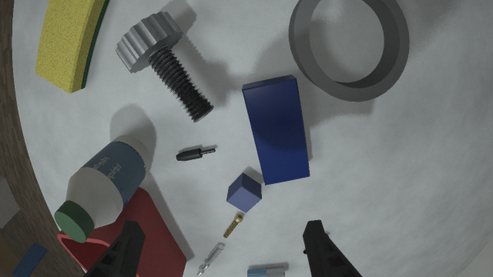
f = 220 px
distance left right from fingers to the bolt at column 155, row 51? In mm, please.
Left by 45 mm.
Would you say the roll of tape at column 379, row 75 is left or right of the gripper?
Right.
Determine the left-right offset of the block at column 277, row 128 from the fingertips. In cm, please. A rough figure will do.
Right by 4 cm.
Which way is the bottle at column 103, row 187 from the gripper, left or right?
Left.
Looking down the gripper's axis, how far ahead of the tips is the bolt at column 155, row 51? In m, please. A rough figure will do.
Approximately 0.08 m.
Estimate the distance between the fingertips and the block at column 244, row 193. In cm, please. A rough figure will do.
Approximately 9 cm.
